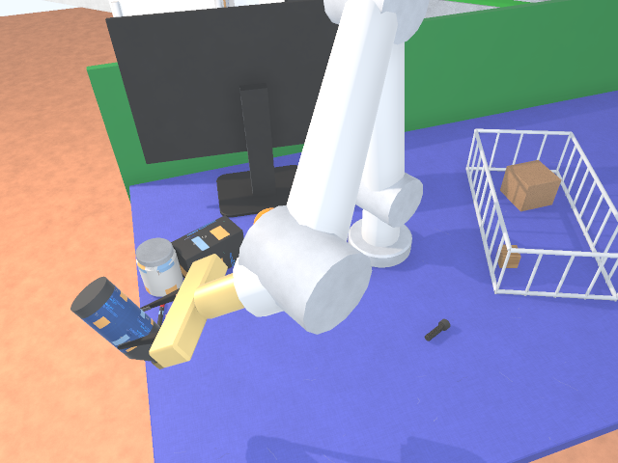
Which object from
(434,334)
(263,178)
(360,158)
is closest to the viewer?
(360,158)

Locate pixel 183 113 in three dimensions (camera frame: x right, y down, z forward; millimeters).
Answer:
(-262, -248, 1047)

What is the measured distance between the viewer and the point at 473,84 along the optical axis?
4.558ft

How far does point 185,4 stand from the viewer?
1.933 metres

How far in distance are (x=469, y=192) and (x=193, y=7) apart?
4.481 feet

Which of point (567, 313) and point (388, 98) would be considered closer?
point (388, 98)

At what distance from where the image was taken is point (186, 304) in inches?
23.93

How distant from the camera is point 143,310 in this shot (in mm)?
699

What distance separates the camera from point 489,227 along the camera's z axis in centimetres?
102.8

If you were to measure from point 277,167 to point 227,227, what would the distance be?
332 mm

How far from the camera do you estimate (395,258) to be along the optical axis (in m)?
1.001

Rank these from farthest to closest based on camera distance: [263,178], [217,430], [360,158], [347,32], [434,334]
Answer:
[263,178] > [434,334] > [217,430] > [347,32] > [360,158]

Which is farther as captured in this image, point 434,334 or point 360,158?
point 434,334

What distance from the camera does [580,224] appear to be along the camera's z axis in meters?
1.091

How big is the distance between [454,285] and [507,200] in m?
0.324

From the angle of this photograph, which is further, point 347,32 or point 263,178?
point 263,178

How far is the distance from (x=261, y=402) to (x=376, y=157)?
0.449 metres

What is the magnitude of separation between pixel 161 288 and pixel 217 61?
46.0cm

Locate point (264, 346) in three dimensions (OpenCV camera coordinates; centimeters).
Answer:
(-7.9, 20.3, 87.9)

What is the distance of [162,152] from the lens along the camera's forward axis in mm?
1096

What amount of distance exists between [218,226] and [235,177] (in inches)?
10.86

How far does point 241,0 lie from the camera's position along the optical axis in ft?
6.141

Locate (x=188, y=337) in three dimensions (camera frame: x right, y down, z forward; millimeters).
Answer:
(-139, 122, 577)
